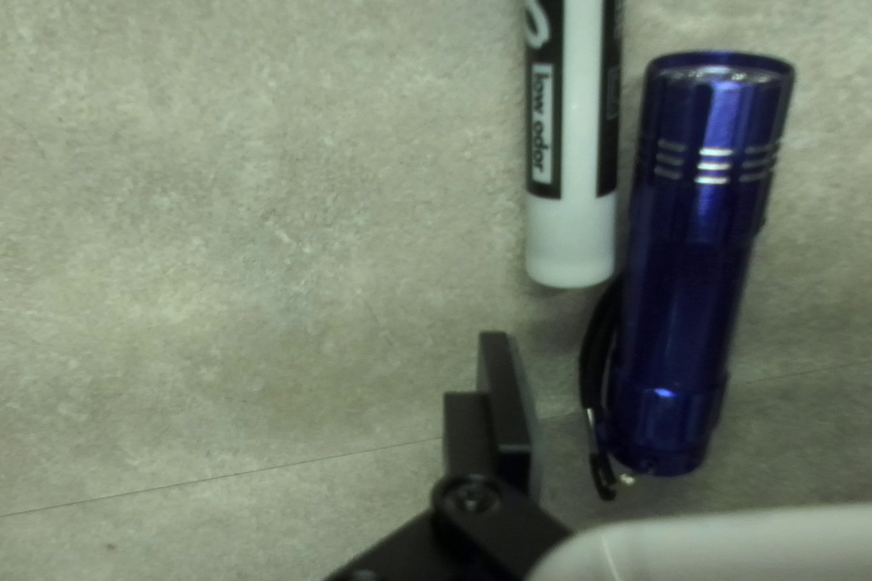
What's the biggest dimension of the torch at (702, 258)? About 3.5 in
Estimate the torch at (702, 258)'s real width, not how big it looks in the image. About 0.9 in
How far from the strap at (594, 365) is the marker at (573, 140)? About 2.3 in
